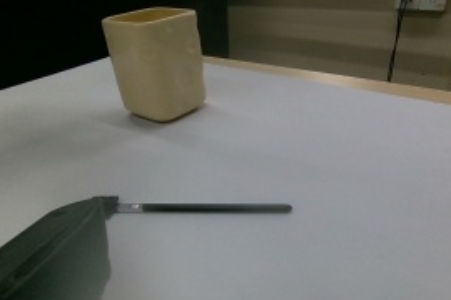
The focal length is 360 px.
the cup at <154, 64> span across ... 10 centimetres
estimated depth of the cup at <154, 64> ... 38 centimetres
